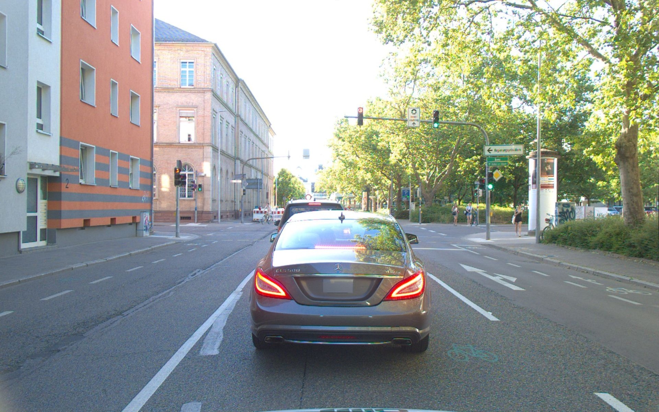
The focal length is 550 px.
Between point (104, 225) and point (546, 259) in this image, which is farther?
point (104, 225)

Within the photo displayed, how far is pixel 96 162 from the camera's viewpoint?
2056 centimetres

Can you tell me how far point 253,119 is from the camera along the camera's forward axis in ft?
226

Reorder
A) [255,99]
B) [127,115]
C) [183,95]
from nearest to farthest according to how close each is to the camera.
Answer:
[127,115] < [183,95] < [255,99]

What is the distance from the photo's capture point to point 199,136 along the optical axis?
4416 centimetres

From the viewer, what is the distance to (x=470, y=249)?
68.4 ft

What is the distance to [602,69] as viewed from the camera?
54.3ft

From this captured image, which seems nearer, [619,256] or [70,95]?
[619,256]

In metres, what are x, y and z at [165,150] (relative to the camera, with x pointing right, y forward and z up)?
(-13.50, 44.11, 3.94)

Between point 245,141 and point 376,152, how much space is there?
15.8 metres

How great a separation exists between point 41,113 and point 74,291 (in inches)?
364

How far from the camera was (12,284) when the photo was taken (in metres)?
10.9

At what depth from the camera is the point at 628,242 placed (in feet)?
53.7

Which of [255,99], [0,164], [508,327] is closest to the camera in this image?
[508,327]

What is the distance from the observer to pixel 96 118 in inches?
806

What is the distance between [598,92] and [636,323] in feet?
35.7

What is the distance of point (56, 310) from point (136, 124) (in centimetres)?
1839

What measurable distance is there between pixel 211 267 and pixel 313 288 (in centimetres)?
996

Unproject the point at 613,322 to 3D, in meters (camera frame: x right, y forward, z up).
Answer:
(3.83, 7.63, -1.57)

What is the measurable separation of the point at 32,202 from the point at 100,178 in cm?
420

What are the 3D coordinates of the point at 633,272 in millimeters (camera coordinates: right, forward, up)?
(7101, 13186, -1576)

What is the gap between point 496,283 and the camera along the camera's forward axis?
11344 millimetres

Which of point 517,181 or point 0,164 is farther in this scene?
point 517,181
